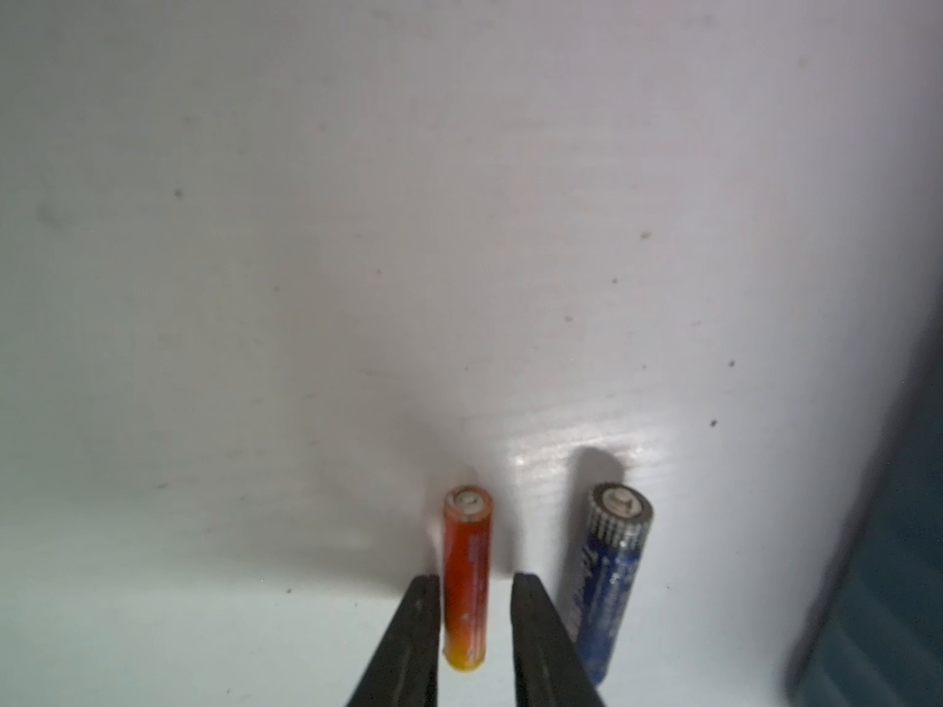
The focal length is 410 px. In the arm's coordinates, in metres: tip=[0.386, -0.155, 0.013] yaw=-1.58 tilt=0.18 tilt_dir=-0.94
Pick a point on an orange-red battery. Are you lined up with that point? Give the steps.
Orange-red battery: at (467, 572)
Going straight down, the gripper lands at: (481, 595)
Error right in the image ≈ -0.003 m
Error up in the image ≈ 0.012 m
Image right, in the arm's axes = (cos(yaw), sin(yaw)) = (cos(-1.58), sin(-1.58)) = (-0.009, -1.000)
Image up, in the arm's axes = (-sin(yaw), cos(yaw)) = (1.000, -0.009)
Move = error right × image right + error up × image up = -0.003 × (-0.009, -1.000) + 0.012 × (1.000, -0.009) = (0.012, 0.003) m
New position = tip + move = (0.386, -0.155) + (0.012, 0.003) = (0.398, -0.152) m
Length of the move = √(0.012² + 0.003²) = 0.012 m
Lined up (within 0.02 m)? 0.012 < 0.02, so yes
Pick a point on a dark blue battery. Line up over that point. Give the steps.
Dark blue battery: at (610, 572)
Going straight down, the gripper lands at: (481, 595)
Error right in the image ≈ 0.027 m
Error up in the image ≈ 0.011 m
Image right, in the arm's axes = (cos(yaw), sin(yaw)) = (cos(-1.58), sin(-1.58)) = (-0.009, -1.000)
Image up, in the arm's axes = (-sin(yaw), cos(yaw)) = (1.000, -0.009)
Move = error right × image right + error up × image up = 0.027 × (-0.009, -1.000) + 0.011 × (1.000, -0.009) = (0.011, -0.027) m
New position = tip + move = (0.386, -0.155) + (0.011, -0.027) = (0.397, -0.182) m
Length of the move = √(0.011² + (-0.027)²) = 0.029 m
Already lined up (within 0.02 m)? 0.029 ≥ 0.02, so no
